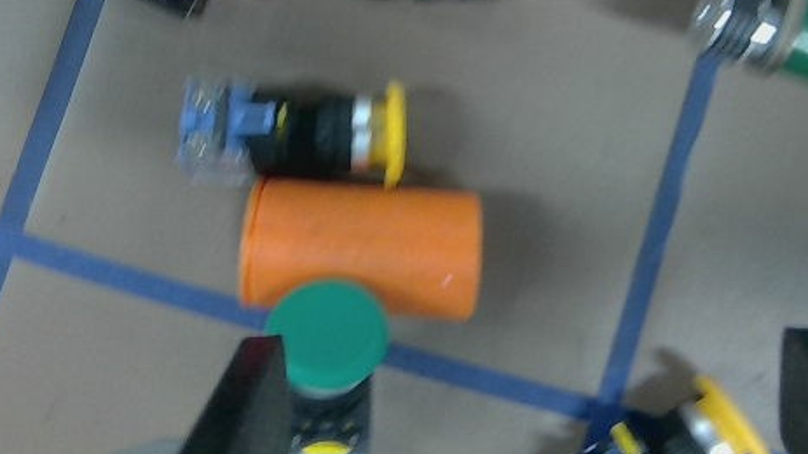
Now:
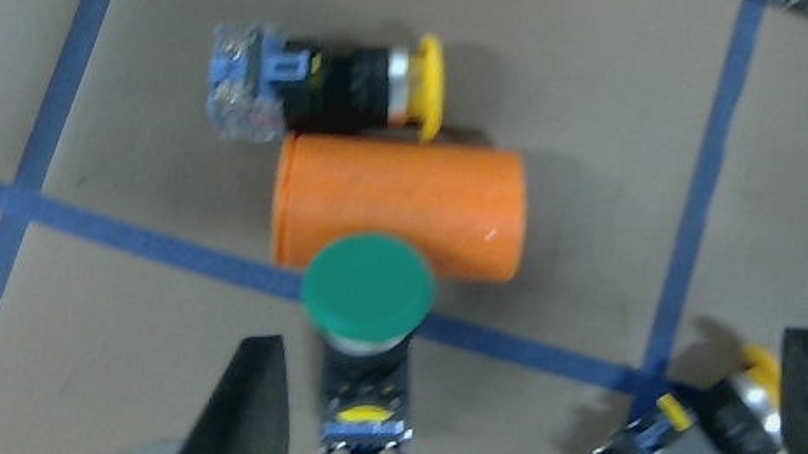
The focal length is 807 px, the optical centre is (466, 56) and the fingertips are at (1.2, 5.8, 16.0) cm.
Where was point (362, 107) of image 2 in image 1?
[326, 156]
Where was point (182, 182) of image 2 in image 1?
[156, 222]
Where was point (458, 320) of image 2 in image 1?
[421, 350]
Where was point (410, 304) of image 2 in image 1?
[369, 348]
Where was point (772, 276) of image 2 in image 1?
[726, 310]
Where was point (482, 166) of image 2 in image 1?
[441, 212]
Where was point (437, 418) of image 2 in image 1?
[399, 443]
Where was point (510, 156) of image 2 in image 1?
[469, 201]
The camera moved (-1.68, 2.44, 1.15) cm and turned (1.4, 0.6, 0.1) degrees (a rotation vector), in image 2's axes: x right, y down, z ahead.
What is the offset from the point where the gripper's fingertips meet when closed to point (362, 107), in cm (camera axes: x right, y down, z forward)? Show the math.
Match in image 1: (326, 156)
Lens distortion: small
Without the rotation = (326, 156) rotated by (-1.4, -0.6, -0.1) degrees = (317, 177)
Shift in y = 177 - 107 = 70 px
Pixels from centre = 177 - 56 = 121 px
Depth = (focal length × move down - pixels from centre × move ahead) / shift = (807 × 2.44 - 121 × 1.15) / 70 = (1969.08 - 139.15) / 70 = 1829.93 / 70 = 26.1 cm
Right of the camera = (x - centre x) × depth / focal length = (362 - 466) × 26.1 / 807 = -3.4 cm
Down from the camera = (y - centre y) × depth / focal length = (107 - 56) × 26.1 / 807 = 1.6 cm
Offset = (right, down, depth) - fingertips = (-3.4, 1.6, 26.1) - (1.2, 5.8, 16.0) = (-4.6, -4.2, 10.1) cm
Between the fingers? no
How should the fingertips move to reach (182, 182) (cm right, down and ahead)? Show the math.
Match in image 1: (156, 222)
Lens distortion: small
Without the rotation = (156, 222) rotated by (-1.4, -0.6, -0.1) degrees = (145, 244)
Shift in y = 244 - 182 = 62 px
Pixels from centre = 244 - 56 = 188 px
Depth = (focal length × move down - pixels from centre × move ahead) / shift = (807 × 2.44 - 188 × 1.15) / 62 = (1969.08 - 216.2) / 62 = 1752.88 / 62 = 28.3 cm
Right of the camera = (x - centre x) × depth / focal length = (182 - 466) × 28.3 / 807 = -10.0 cm
Down from the camera = (y - centre y) × depth / focal length = (182 - 56) × 28.3 / 807 = 4.4 cm
Offset = (right, down, depth) - fingertips = (-10.0, 4.4, 28.3) - (1.2, 5.8, 16.0) = (-11.2, -1.4, 12.3) cm
Between the fingers? no
